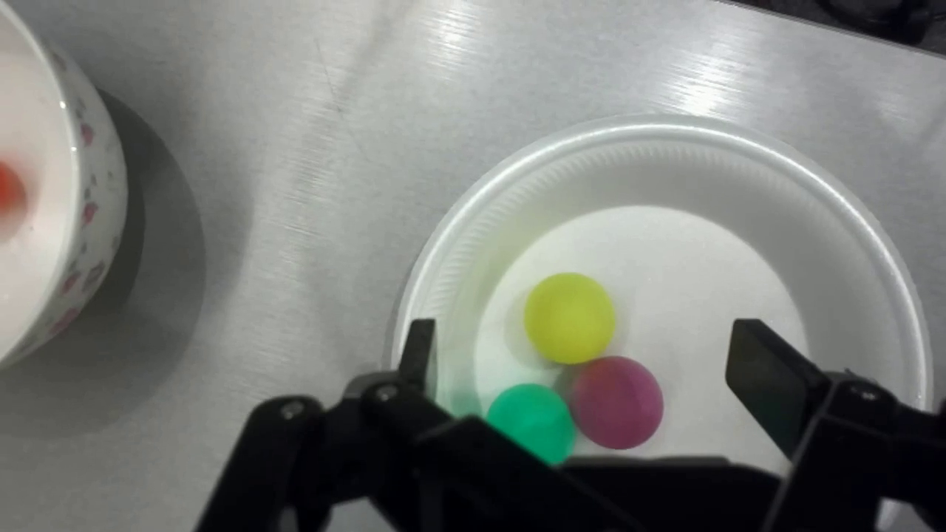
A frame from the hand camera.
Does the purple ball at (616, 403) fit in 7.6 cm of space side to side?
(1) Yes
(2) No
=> (1)
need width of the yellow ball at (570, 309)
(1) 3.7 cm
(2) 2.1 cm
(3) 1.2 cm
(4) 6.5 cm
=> (1)
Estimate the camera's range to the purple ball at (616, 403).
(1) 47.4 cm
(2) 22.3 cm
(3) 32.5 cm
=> (2)
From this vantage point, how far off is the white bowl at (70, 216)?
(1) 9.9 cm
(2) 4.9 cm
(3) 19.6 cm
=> (3)
